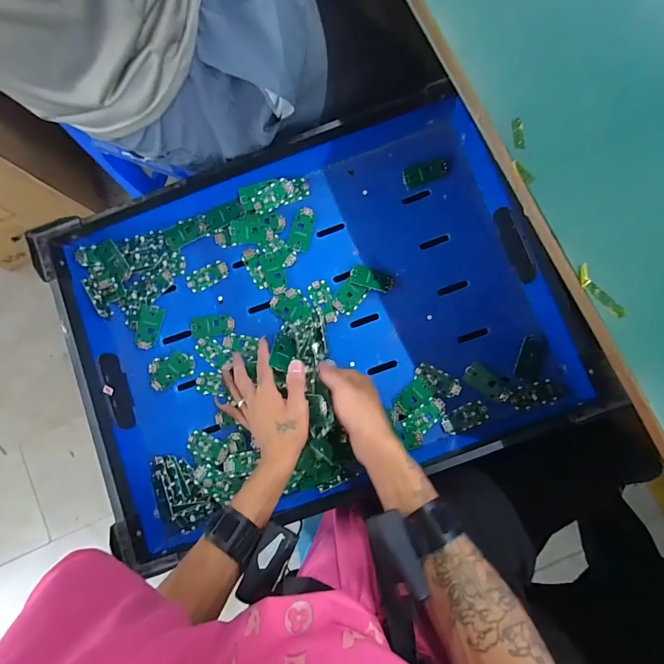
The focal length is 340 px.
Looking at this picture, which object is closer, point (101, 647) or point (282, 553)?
point (101, 647)

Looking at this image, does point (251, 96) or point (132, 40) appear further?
point (251, 96)

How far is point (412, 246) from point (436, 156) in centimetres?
13.3

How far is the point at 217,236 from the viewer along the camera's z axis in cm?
51.7

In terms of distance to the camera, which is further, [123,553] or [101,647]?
[123,553]

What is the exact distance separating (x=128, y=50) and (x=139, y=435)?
458 mm

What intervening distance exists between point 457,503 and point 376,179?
1.492 ft

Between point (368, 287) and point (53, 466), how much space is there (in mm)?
1141

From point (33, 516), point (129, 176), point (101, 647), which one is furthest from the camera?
point (33, 516)

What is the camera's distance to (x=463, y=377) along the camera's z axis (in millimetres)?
477

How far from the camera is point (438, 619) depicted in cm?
30.2

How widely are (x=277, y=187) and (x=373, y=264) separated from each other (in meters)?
0.181

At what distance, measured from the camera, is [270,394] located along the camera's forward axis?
0.425m

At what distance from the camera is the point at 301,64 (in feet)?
1.334

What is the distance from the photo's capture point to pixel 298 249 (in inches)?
20.30

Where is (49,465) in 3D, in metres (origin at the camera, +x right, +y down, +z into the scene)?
(-0.846, 0.399, 1.027)

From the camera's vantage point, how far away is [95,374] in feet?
1.460

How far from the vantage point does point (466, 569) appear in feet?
0.956

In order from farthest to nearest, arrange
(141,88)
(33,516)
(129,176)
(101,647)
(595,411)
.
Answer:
(33,516), (129,176), (595,411), (141,88), (101,647)

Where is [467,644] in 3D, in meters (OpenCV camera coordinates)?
(0.108, 0.248, 0.272)

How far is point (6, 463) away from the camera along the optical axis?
98.8 centimetres

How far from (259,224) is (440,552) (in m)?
0.458

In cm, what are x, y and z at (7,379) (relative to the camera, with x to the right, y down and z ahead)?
(-95.0, 13.9, 100.5)
